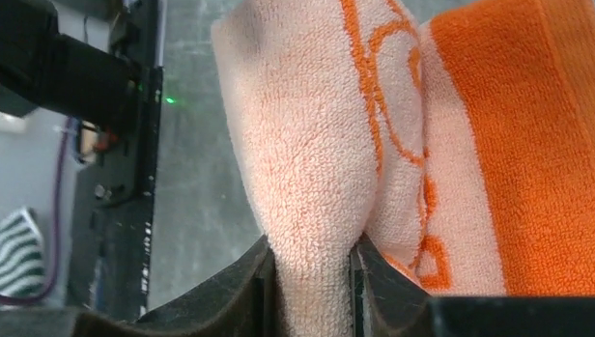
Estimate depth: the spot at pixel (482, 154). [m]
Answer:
approx. 0.159m
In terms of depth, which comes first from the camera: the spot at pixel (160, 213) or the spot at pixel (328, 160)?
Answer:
the spot at pixel (328, 160)
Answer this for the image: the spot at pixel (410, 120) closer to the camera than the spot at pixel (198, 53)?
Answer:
yep
